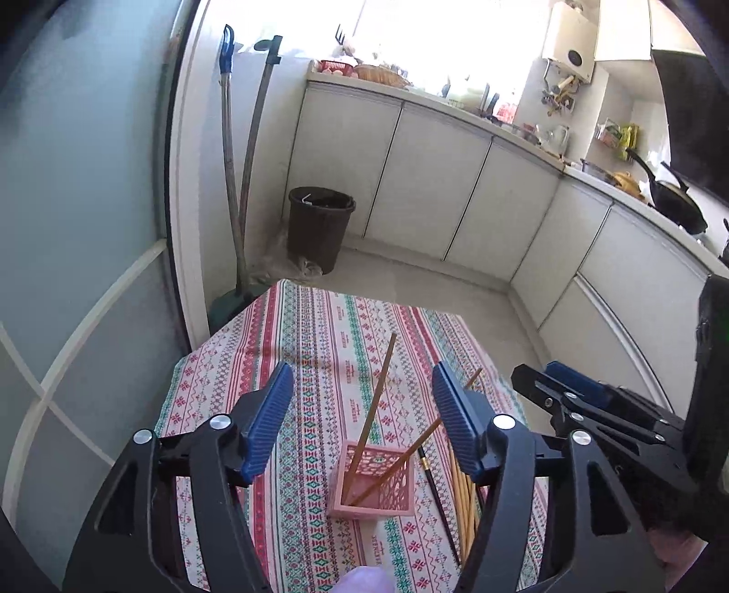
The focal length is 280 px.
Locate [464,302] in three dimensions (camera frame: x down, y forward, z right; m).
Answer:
(0.022, 1.239, 0.458)

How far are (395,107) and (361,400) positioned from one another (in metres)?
1.048

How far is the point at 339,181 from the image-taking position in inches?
44.42

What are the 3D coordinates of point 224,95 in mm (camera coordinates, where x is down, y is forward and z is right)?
(-379, 376, -262)

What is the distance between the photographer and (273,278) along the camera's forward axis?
97.6 cm

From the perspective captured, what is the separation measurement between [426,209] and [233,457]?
4.049ft

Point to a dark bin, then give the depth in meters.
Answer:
(319,224), 0.956 meters

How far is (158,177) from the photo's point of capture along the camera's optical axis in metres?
0.250

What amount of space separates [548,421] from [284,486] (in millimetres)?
920

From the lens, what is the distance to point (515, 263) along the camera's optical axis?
1282mm

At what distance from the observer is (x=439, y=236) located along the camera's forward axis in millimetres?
1250

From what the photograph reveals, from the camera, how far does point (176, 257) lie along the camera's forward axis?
1.073 feet

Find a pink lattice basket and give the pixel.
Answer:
[371,499]

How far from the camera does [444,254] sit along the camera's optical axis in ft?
4.270

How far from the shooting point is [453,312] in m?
1.156

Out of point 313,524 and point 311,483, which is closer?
point 313,524

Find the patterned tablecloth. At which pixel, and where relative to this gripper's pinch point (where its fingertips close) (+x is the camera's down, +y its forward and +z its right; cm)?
(328, 338), offset (3.7, 36.7, -6.3)

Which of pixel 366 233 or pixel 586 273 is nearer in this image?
pixel 586 273

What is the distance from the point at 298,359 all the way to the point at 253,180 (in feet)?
2.000

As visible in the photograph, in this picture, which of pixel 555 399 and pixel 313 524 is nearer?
pixel 555 399
